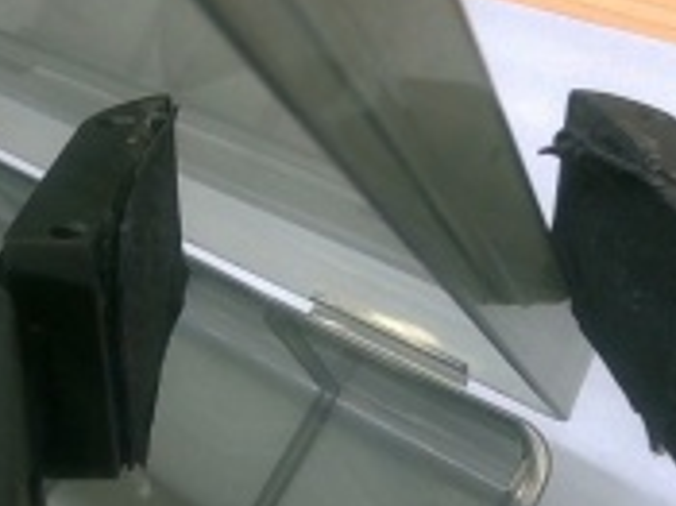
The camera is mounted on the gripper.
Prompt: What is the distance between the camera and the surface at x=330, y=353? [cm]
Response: 18.7 centimeters.

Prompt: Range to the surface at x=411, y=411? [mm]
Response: 180 millimeters.

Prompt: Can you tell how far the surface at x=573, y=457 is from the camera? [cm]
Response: 17.1 centimeters.

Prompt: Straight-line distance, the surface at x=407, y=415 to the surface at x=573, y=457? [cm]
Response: 3.4 centimeters.

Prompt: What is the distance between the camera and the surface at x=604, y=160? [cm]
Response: 9.6 centimeters.

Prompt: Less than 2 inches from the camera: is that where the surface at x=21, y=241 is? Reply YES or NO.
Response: NO.

